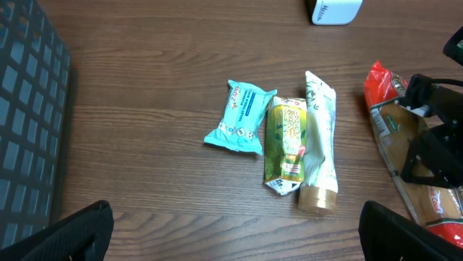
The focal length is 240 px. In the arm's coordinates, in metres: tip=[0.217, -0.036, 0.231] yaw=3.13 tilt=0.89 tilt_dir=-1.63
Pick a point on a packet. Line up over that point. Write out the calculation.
Packet: at (234, 136)
Spot straight below the gripper: (219, 231)
Error right in the picture ≈ 0.017 m
Error up in the picture ≈ 0.127 m
Picture right, in the arm's axes = (cos(yaw), sin(yaw)) = (cos(3.13), sin(3.13)) = (-1.000, 0.012)
Picture up, in the arm's axes = (-sin(yaw), cos(yaw)) = (-0.012, -1.000)
Move = error right × picture right + error up × picture up = 0.017 × (-1.000, 0.012) + 0.127 × (-0.012, -1.000) = (-0.019, -0.127) m
Goal = tip + move = (0.217, -0.036) + (-0.019, -0.127) = (0.198, -0.163) m
Length of the move = √((-0.019)² + (-0.127)²) = 0.128 m
Lined up already (within 0.02 m)? 0.128 ≥ 0.02, so no
